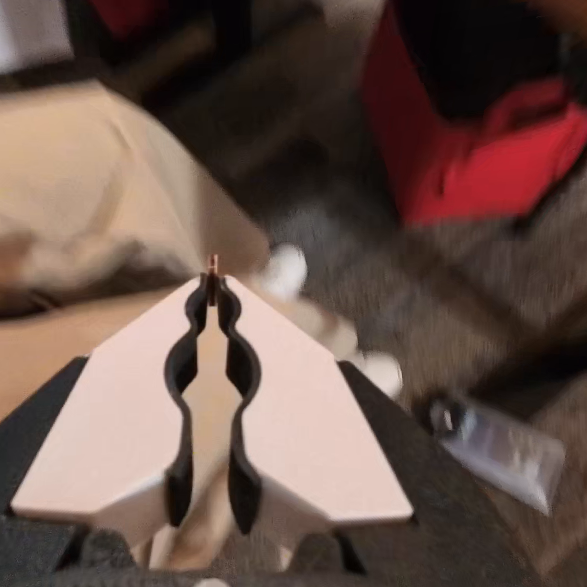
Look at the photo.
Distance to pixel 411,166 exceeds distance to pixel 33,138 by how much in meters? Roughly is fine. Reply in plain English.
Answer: Depth-wise, pixel 411,166 exceeds pixel 33,138 by 0.57 m.
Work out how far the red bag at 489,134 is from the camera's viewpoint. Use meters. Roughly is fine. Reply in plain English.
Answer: The distance from the camera to the red bag at 489,134 comes out to 0.80 m.
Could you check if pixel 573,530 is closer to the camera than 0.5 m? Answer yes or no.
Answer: No.
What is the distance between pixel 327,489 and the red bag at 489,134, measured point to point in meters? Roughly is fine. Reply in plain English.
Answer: The direct distance between pixel 327,489 and the red bag at 489,134 works out to 0.85 m.
